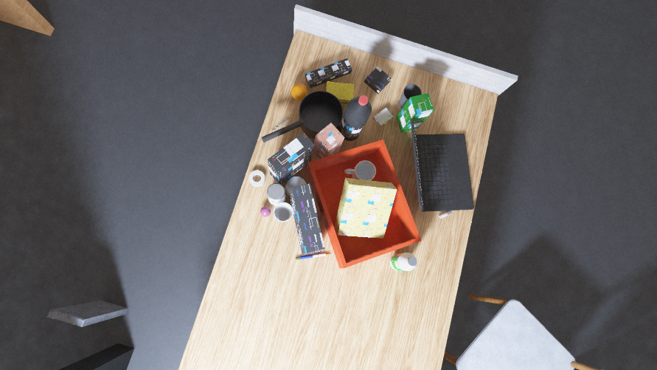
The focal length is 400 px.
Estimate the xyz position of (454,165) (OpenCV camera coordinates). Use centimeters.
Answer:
(51.4, -7.8, 162.9)

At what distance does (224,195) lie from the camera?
90.91 inches

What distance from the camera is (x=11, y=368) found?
79.90 inches

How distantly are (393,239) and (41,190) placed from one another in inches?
77.37

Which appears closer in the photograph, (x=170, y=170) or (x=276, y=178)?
(x=276, y=178)

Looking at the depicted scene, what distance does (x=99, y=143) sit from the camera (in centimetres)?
229.7

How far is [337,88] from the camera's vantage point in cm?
162.3

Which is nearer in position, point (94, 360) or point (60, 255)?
point (94, 360)

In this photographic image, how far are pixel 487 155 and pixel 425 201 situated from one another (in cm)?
114.8

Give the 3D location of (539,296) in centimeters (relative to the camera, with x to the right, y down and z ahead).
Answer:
(125.4, 66.1, 237.3)

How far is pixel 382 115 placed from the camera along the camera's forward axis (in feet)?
5.36

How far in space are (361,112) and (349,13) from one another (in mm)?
1536

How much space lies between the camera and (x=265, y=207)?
4.907 ft

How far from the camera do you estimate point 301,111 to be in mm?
1618

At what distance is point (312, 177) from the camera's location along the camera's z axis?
1.47m

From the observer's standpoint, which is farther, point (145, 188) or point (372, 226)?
point (145, 188)

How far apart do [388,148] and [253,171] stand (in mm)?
553
